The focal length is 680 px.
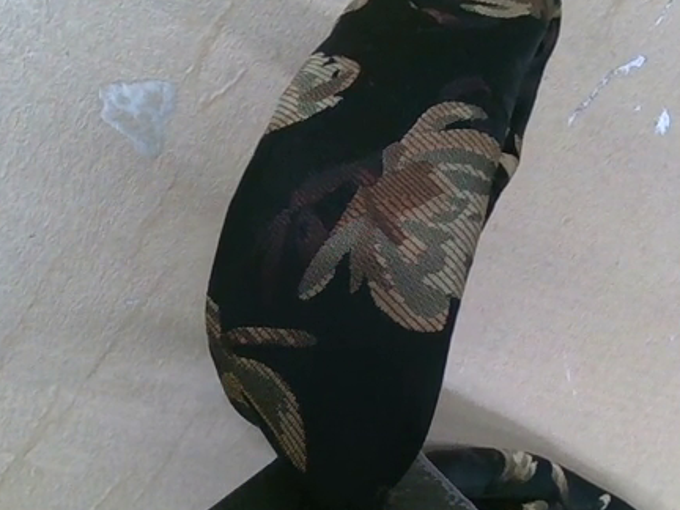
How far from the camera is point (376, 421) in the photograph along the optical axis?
3.61 inches

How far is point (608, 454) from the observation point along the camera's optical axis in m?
0.231

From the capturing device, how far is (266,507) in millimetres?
87

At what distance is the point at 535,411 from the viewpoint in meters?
0.218

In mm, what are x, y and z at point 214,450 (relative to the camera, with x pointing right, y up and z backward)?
(-35, -55, -189)

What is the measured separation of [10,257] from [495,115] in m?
0.120

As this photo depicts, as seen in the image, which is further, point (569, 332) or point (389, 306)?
point (569, 332)

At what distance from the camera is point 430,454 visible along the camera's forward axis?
0.207 metres

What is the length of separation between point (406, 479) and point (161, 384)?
0.332ft

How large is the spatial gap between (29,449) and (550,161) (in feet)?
0.529

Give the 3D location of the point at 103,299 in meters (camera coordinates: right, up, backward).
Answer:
(-0.058, -0.011, -0.171)

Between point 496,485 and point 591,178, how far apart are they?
0.100m

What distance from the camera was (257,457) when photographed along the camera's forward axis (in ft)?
0.633

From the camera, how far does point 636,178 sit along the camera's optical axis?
0.206 m

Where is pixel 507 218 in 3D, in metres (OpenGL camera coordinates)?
(0.050, 0.011, -0.197)

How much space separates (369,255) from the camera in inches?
3.60

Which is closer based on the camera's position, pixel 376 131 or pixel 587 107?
pixel 376 131

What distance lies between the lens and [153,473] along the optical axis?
0.186 m

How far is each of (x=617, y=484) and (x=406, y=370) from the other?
0.187 m

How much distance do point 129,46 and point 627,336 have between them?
17.3cm

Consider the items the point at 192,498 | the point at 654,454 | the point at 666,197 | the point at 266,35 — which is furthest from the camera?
the point at 654,454

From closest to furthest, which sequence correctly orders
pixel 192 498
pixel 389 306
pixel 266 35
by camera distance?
1. pixel 389 306
2. pixel 266 35
3. pixel 192 498
